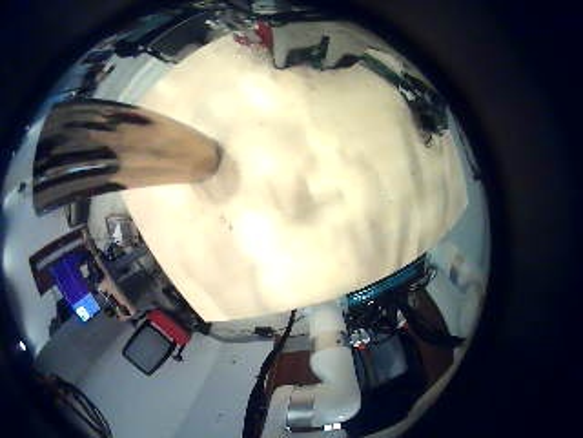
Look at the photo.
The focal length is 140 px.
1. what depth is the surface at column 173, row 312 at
115.8 cm
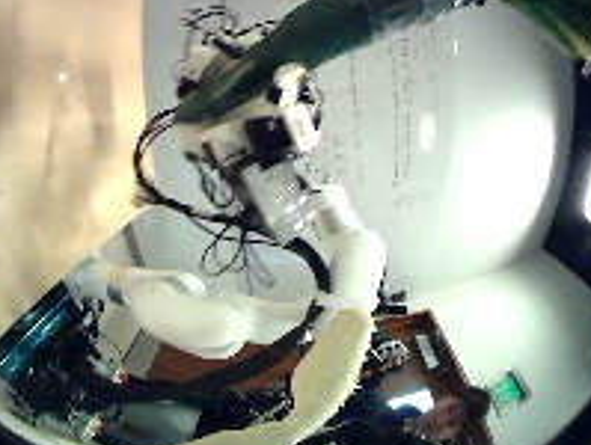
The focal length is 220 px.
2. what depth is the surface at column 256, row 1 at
68.3 cm
